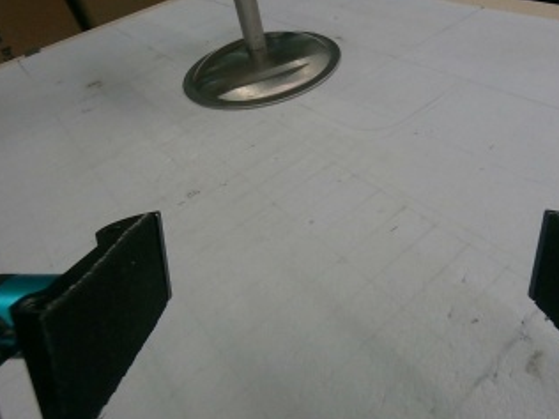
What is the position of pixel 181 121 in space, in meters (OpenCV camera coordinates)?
(-0.079, -0.072, 0.318)

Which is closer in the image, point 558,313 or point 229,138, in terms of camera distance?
point 558,313

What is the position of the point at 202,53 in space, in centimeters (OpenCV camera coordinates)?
(-8.0, -16.4, 41.0)

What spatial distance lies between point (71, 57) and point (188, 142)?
0.958 ft

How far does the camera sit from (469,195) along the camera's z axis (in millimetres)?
200

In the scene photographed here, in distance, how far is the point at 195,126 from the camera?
0.308 m

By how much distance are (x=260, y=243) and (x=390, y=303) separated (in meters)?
0.075

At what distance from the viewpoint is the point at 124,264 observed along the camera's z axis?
0.078 meters

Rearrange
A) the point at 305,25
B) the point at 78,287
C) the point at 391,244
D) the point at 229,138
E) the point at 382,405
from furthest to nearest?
the point at 305,25
the point at 229,138
the point at 391,244
the point at 382,405
the point at 78,287

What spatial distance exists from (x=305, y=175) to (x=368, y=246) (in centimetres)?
6.8

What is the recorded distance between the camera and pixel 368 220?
0.664 ft

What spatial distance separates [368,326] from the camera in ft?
0.528

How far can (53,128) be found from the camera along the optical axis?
354 millimetres

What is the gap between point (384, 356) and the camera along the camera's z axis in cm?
15.1

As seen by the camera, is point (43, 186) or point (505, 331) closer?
point (505, 331)

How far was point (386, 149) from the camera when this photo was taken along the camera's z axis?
240mm

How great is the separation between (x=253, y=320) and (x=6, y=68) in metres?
0.509

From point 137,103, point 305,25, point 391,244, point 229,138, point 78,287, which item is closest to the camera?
point 78,287

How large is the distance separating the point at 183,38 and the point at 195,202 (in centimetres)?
29.4

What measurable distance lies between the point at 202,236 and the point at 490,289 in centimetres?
14.9

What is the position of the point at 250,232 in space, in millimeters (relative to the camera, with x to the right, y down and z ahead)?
(-16, 13, 214)

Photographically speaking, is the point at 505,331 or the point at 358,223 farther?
the point at 358,223

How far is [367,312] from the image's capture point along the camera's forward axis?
6.54 inches
